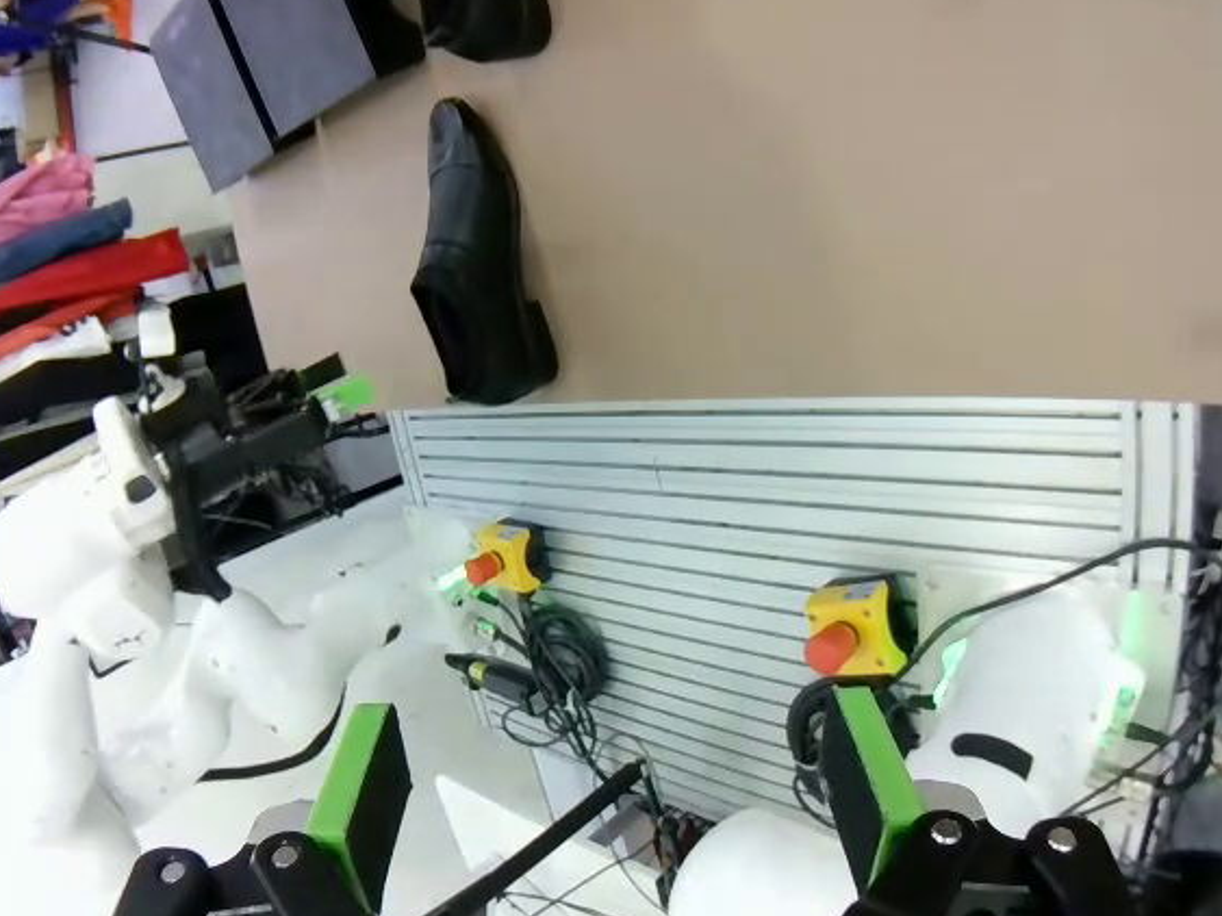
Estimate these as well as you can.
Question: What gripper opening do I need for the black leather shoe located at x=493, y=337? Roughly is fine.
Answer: 9cm

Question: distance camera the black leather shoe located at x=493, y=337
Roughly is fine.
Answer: 64cm

